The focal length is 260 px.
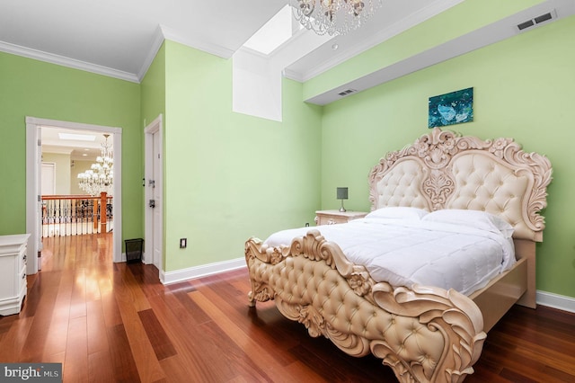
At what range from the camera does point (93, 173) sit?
8.09 metres

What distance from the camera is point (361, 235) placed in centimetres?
220

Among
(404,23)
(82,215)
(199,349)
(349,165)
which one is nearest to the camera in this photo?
(199,349)

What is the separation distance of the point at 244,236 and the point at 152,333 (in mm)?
1901

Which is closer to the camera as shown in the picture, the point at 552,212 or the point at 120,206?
the point at 552,212

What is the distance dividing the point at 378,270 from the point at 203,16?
3096mm

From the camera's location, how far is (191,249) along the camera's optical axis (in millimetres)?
3346

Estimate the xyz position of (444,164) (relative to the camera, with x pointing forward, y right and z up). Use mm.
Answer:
(3129, 1861, 315)

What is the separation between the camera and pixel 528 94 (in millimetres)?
2615

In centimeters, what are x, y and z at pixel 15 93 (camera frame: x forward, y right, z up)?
(341, -352, 127)

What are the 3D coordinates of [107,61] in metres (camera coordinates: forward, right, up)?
(3.79, -2.59, 1.86)

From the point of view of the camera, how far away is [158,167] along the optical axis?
3.67 metres

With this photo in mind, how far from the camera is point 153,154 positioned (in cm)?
398

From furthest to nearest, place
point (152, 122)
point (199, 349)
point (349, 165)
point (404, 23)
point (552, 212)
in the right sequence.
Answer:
point (349, 165) > point (152, 122) > point (404, 23) > point (552, 212) > point (199, 349)

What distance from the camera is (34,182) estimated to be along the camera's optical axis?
3.48 m

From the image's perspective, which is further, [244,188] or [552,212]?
[244,188]

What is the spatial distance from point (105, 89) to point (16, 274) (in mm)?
2857

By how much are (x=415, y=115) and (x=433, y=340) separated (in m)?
3.02

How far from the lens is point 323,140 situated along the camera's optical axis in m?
4.85

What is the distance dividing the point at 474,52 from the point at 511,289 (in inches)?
98.3

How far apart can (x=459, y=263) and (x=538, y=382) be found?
0.78m

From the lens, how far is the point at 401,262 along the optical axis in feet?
4.85

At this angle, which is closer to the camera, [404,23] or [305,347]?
[305,347]
